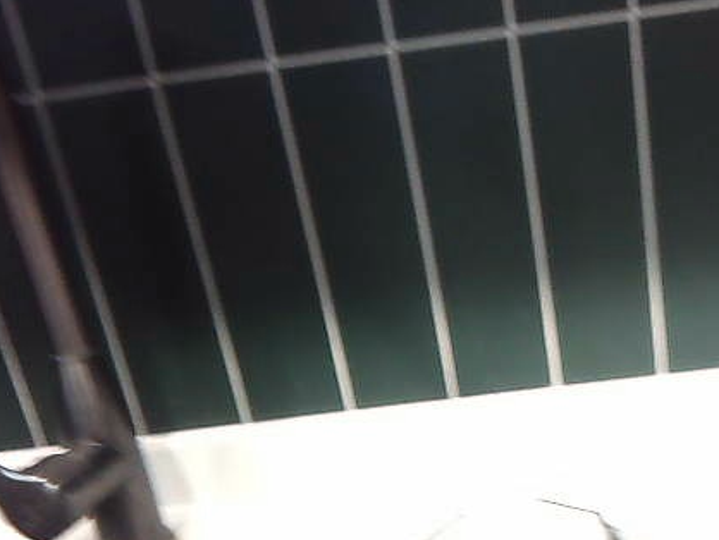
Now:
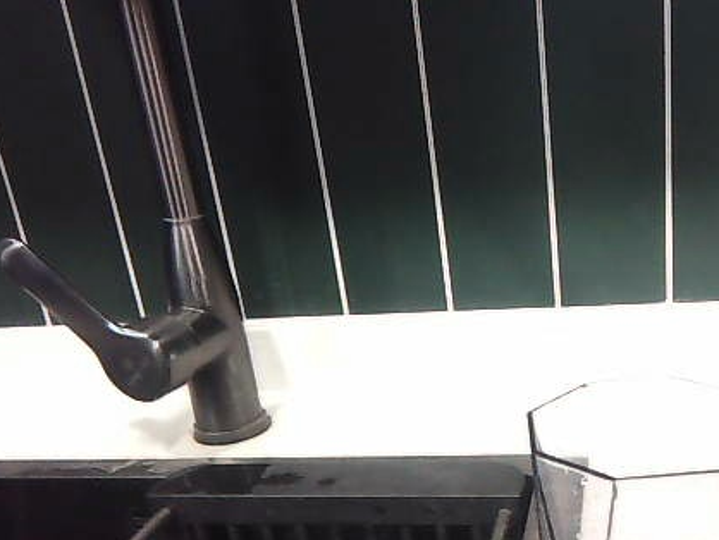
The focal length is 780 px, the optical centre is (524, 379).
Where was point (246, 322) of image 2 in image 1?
[147, 442]
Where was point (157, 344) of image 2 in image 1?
[55, 487]
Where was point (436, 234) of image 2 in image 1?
[327, 343]
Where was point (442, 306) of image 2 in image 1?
[340, 407]
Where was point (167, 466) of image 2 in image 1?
out of view
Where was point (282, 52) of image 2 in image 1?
[163, 184]
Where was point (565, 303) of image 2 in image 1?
[459, 393]
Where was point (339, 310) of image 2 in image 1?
[240, 420]
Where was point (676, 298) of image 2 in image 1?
[564, 380]
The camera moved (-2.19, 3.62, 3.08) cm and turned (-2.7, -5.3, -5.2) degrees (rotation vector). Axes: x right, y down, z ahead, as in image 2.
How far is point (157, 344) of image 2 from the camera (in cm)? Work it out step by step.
Match in image 1: (55, 487)
Lens distortion: small
Without the rotation = (55, 487) rotated by (2.7, 5.3, 5.2) degrees = (144, 408)
Disparity in y = 408 - 344 = 64 px
Pixels from centre = 408 - 379 = 29 px
Depth = (focal length * move down - pixels from centre * move ahead) / disparity = (780 * 3.62 - 29 * 3.08) / 64 = (2823.6 - 89.32) / 64 = 2734.28 / 64 = 42.7 cm
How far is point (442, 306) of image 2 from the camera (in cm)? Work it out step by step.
Match in image 1: (340, 407)
Lens distortion: small
Without the rotation = (340, 407) rotated by (2.7, 5.3, 5.2) degrees = (415, 357)
Disparity in y = 357 - 306 = 51 px
Pixels from centre = 357 - 379 = -22 px
Depth = (focal length * move down - pixels from centre * move ahead) / disparity = (780 * 3.62 - (-22) * 3.08) / 51 = (2823.6 - (-67.76)) / 51 = 2891.36 / 51 = 56.7 cm
